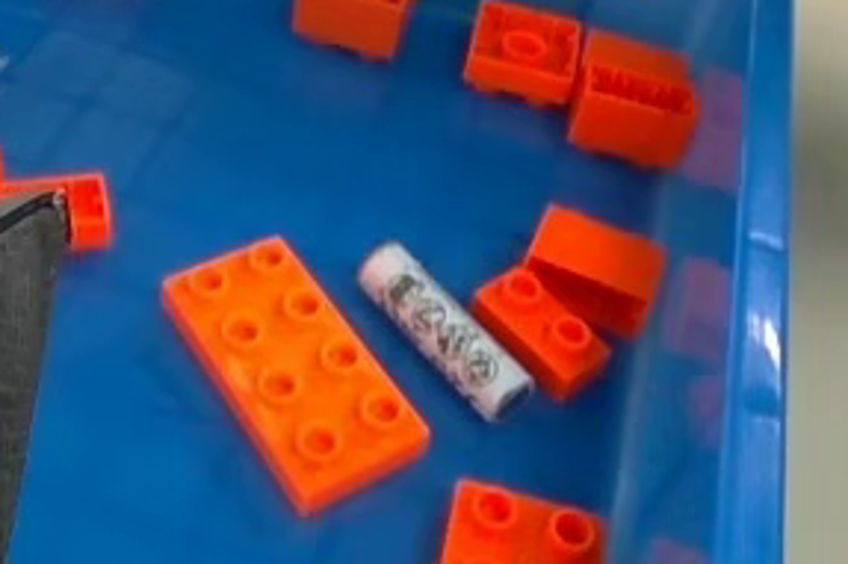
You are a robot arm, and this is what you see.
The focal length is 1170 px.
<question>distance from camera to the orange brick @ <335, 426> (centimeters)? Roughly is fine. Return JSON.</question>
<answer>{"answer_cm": 22}</answer>
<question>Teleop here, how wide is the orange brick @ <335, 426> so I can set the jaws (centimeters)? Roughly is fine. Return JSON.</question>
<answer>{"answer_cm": 3}</answer>
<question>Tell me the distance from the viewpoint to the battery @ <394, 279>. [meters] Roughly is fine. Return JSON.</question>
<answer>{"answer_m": 0.25}</answer>
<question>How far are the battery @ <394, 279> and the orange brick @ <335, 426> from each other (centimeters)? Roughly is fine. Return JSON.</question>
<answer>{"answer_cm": 4}</answer>
